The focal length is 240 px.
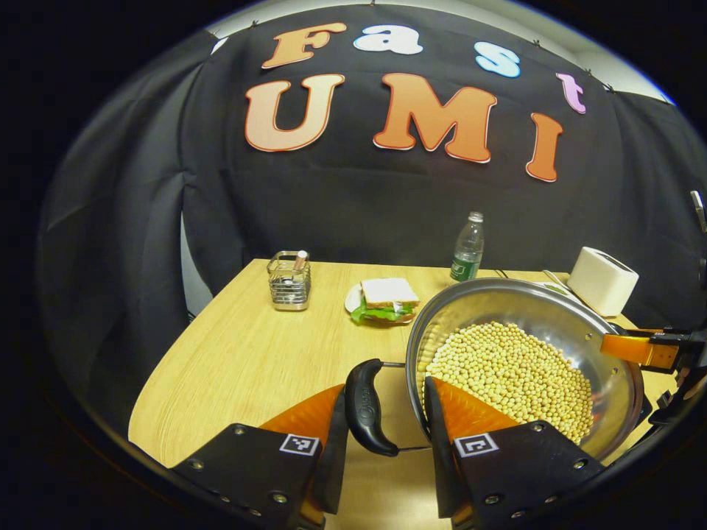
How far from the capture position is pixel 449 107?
0.499 m

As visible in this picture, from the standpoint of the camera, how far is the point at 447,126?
1.735 ft

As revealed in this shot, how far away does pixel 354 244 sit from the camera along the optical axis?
726mm

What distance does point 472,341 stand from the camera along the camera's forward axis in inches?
8.79

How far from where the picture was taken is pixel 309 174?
24.98 inches

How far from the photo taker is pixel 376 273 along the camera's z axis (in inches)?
24.11

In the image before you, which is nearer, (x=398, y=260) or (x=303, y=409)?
(x=303, y=409)

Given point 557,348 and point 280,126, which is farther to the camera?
point 280,126

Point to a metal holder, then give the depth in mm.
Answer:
(289,280), 422 mm

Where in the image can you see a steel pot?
[518, 305]

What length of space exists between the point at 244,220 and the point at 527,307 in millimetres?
793

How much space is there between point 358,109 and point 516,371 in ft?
2.442

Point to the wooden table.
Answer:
(245, 353)

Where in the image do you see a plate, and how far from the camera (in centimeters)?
[353, 299], 46.9 centimeters

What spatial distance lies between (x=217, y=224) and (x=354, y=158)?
1.718 ft

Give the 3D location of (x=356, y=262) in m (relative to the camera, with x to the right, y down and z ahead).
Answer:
(0.010, -0.009, 0.752)

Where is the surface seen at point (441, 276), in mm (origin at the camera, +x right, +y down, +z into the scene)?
(237, 35, 605)

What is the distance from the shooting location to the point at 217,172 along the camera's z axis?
643mm

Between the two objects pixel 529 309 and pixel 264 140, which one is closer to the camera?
pixel 529 309

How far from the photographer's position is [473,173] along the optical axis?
584 mm

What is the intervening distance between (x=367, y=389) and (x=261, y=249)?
2.416ft
